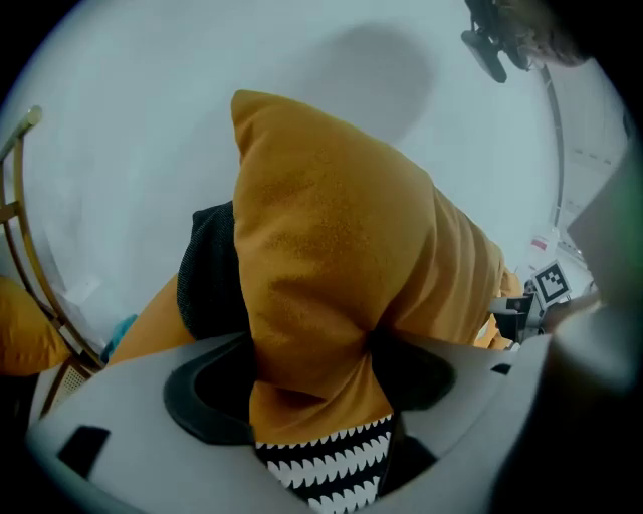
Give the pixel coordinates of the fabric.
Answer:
[323,251]

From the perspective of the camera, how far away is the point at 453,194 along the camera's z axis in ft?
0.942
